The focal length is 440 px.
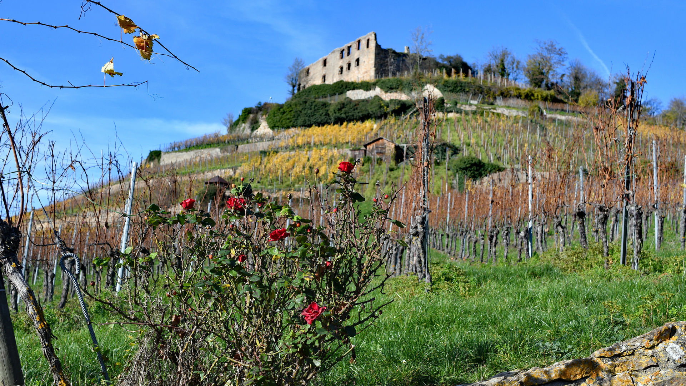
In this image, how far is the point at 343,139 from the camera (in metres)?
38.0

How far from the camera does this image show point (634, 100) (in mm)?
6602

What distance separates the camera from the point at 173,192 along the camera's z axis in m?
7.14

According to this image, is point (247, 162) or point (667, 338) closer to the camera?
point (667, 338)

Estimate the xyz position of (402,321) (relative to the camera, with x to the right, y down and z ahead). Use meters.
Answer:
(0.56, 1.21, 4.09)

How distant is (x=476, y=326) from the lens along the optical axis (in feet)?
12.5

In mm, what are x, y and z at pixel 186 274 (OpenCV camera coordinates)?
(-940, 489, 2609)

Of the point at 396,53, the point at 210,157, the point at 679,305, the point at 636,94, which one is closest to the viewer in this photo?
the point at 679,305

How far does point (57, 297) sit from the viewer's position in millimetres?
10289

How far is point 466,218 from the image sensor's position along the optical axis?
14.4 metres

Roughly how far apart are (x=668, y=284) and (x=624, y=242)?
1.95 metres

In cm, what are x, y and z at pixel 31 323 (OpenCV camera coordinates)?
(-397, 167, 555)

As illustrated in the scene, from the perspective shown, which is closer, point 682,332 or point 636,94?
point 682,332

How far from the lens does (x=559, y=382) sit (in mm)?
2164

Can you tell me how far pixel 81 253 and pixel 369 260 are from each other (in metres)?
11.7

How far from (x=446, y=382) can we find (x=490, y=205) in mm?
9881

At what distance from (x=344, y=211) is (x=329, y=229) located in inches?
19.9

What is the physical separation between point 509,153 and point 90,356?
26.8 meters

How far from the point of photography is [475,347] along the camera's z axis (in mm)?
3189

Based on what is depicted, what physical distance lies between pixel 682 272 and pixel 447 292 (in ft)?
9.29

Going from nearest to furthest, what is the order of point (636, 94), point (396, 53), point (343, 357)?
point (343, 357) → point (636, 94) → point (396, 53)

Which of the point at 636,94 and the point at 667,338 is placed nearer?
the point at 667,338

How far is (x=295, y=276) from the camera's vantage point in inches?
81.4
